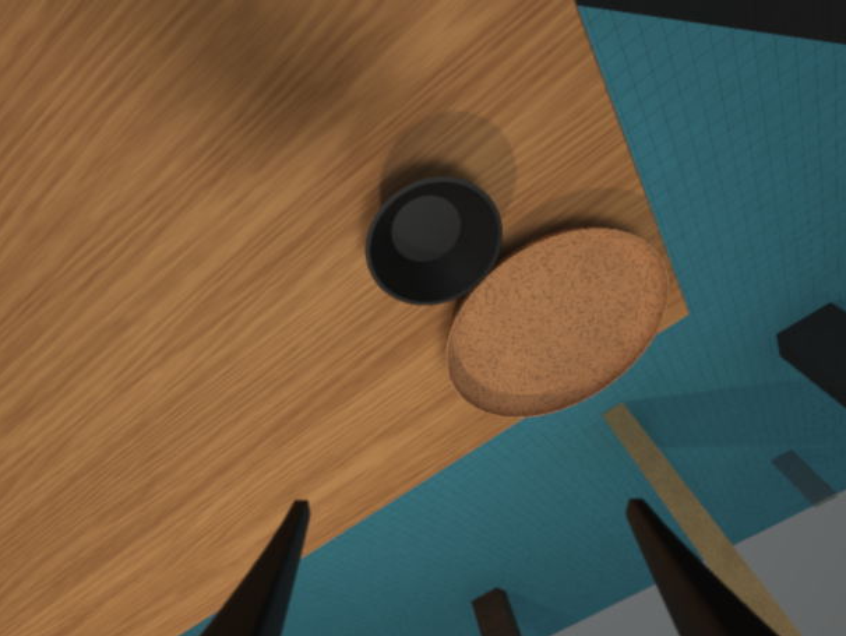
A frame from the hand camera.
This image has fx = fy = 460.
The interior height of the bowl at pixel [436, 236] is 27 mm.
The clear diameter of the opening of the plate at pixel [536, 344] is 208 mm.
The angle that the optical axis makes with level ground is 51°.
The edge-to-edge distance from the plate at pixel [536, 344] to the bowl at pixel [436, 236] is 9 mm.
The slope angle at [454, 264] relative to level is 52°.
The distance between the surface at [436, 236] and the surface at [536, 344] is 158 mm.
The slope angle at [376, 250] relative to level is 53°.
